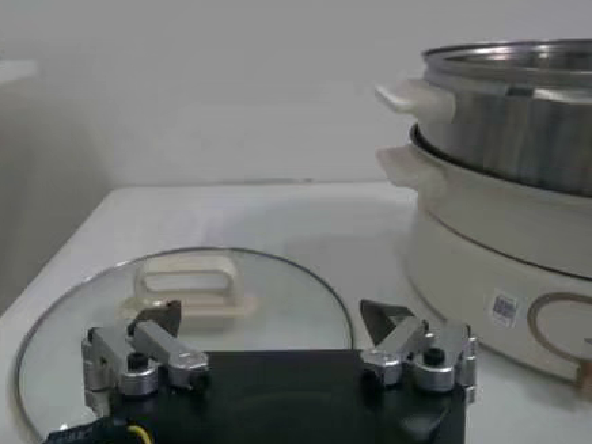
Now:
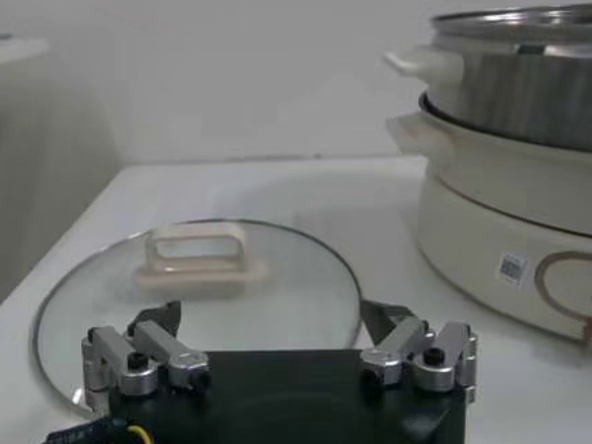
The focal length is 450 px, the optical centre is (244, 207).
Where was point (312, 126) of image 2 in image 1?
[303, 151]
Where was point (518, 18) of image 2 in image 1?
[507, 52]
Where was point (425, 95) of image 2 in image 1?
[416, 127]
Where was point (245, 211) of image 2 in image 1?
[235, 238]
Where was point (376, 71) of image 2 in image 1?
[366, 98]
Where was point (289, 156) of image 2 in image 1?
[280, 181]
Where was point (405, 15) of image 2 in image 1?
[394, 44]
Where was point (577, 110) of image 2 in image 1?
[568, 153]
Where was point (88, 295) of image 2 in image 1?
[73, 329]
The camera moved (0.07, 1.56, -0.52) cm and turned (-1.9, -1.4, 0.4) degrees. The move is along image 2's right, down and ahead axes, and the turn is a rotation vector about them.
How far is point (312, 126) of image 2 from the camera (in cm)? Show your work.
In image 1: (303, 151)
Lens distortion: small
Corrected for the turn = (303, 151) rotated by (1.9, 1.4, -0.4) degrees = (314, 135)
Parallax in y = 135 - 126 = 9 px, too small to triangulate
Depth: about 71.1 cm
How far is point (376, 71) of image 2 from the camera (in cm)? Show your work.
In image 1: (366, 98)
Lens distortion: small
Corrected for the turn = (366, 98) rotated by (1.9, 1.4, -0.4) degrees = (378, 80)
Parallax in y = 80 - 71 = 9 px, too small to triangulate
Depth: about 67.2 cm
